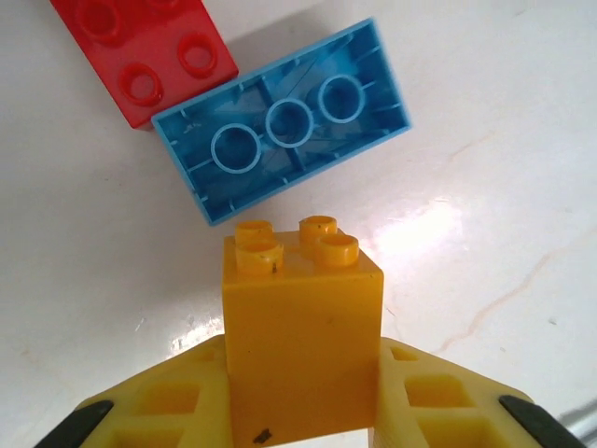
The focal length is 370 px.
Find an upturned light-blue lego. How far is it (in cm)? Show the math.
Position in the image: (281, 121)
Edges: (261, 69), (309, 175)
Size in the image = √((309 - 261)² + (175 - 69)²) = 116 px
Real size ≈ 3.0 cm
Distance from the camera = focal length · real size / size in the image = 370 · 3.0 / 116 = 9.6 cm
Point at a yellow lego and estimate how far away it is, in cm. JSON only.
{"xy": [304, 317], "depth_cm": 7.1}
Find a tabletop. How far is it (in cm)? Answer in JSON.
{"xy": [484, 187], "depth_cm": 14.1}
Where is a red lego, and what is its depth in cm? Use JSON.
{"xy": [141, 50], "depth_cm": 8.9}
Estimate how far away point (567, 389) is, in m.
0.173
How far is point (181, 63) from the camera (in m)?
0.091
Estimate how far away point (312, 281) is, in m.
0.070
